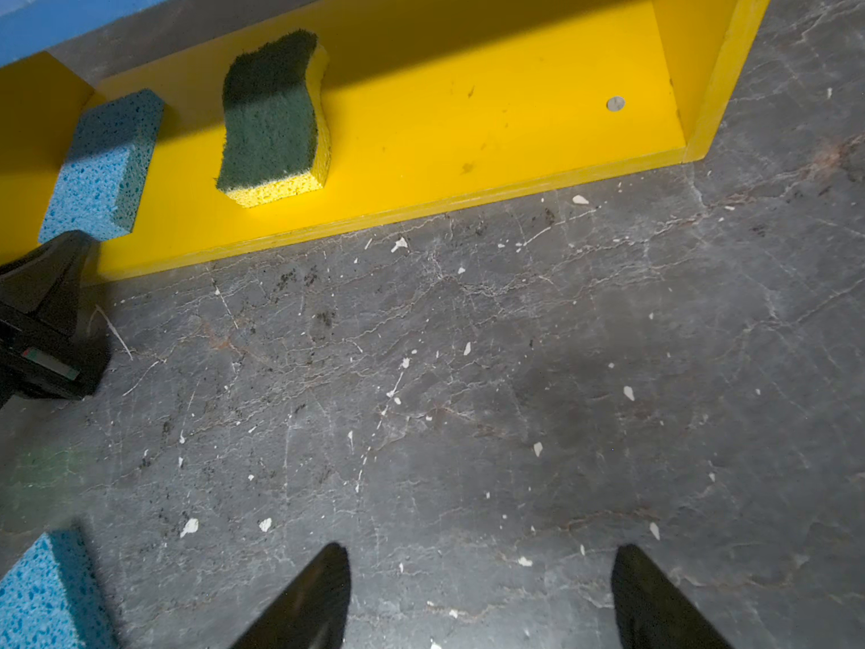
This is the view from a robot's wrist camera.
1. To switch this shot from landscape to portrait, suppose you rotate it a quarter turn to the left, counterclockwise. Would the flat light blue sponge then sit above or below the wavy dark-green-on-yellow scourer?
below
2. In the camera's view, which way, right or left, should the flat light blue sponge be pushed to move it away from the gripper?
left
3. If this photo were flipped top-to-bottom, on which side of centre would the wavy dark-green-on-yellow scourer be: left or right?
left
